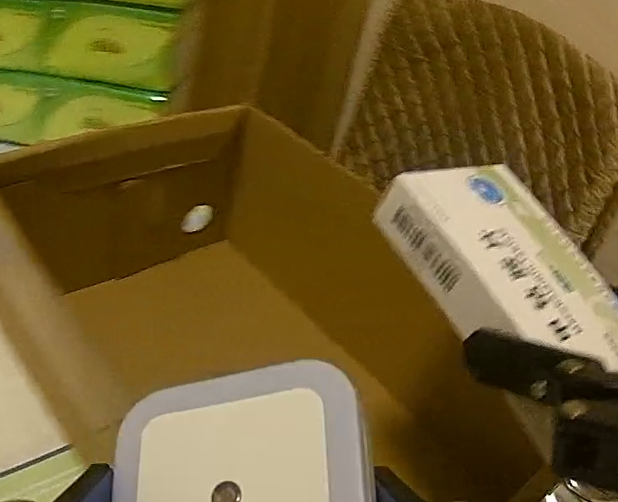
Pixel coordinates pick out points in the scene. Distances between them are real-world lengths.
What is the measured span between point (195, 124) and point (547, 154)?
0.501 meters

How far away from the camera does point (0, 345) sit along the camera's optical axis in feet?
1.269

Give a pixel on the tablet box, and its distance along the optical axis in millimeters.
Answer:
(513, 265), 217 millimeters

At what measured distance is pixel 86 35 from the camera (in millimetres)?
532

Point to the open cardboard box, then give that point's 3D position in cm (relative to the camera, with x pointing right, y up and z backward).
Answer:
[123, 331], at (-13.2, -5.6, -42.5)

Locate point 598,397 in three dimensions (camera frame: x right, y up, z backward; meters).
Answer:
(0.080, -0.037, -0.151)

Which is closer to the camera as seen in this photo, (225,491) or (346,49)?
(225,491)

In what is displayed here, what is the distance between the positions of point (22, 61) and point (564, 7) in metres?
0.671

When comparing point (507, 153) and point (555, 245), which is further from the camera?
point (507, 153)

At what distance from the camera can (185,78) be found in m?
0.603

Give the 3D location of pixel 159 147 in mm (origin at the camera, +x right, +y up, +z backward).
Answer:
(-104, 75, -424)

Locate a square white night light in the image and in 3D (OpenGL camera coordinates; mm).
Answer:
[235, 501], at (-15, -53, -122)

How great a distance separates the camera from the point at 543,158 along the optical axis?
0.757 meters

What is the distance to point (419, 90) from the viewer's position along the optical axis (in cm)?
87.8

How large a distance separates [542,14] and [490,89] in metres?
0.137

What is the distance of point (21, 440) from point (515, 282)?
11.62 inches

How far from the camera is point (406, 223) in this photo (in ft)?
0.750

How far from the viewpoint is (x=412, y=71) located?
0.877 m

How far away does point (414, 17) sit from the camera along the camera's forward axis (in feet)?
2.805

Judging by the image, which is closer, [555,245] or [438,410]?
[555,245]

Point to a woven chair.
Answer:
(496, 108)
